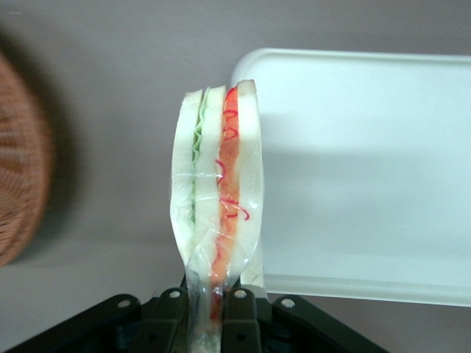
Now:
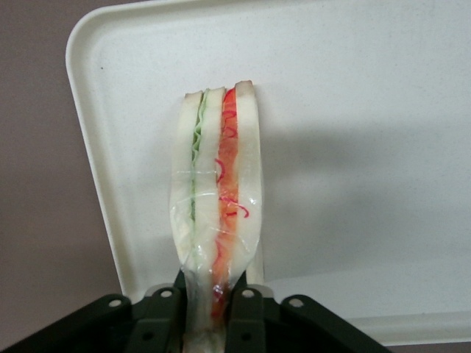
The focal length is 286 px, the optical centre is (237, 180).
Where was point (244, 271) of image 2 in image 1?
on the gripper
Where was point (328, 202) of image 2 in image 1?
[382, 196]
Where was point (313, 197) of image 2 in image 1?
[372, 191]
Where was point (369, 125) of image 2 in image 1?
[420, 149]
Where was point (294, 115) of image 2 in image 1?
[372, 134]
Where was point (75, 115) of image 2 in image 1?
hidden
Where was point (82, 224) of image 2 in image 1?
hidden
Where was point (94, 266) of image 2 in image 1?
hidden
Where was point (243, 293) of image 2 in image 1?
on the gripper
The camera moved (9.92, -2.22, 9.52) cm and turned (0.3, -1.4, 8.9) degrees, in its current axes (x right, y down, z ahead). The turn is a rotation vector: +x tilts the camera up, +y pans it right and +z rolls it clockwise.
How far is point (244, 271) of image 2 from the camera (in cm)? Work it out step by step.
Same point in image 1: it moves with the camera, so can't triangulate
Depth ≈ 13.5 cm
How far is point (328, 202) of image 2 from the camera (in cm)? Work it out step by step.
Same point in image 1: (382, 196)
Lens distortion: small
With the camera's turn undone = (382, 196) rotated by (-0.3, 1.4, -8.9) degrees = (392, 174)
Parallax in x = 392 - 328 = 64 px
Pixels from centre = 392 - 237 = 155 px
Depth = (focal length * move right - pixels from centre * move ahead) / parallax = (286 * 9.92 - 155 * 9.52) / 64 = (2837.12 - 1475.6) / 64 = 1361.52 / 64 = 21.3 cm
